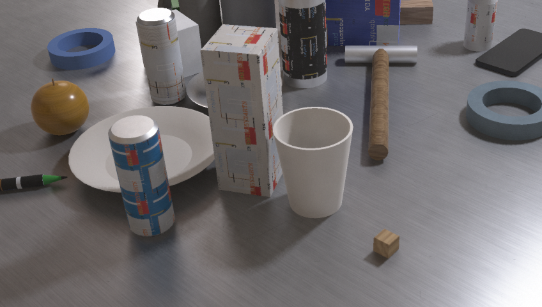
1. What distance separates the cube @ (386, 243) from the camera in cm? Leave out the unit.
75.7
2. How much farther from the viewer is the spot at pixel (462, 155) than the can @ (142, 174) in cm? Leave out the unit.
14.3
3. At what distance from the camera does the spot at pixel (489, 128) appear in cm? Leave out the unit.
93.7
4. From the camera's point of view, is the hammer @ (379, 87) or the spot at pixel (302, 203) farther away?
hammer @ (379, 87)
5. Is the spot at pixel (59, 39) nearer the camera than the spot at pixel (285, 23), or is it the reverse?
spot at pixel (285, 23)
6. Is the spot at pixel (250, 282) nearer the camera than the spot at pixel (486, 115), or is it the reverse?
spot at pixel (250, 282)
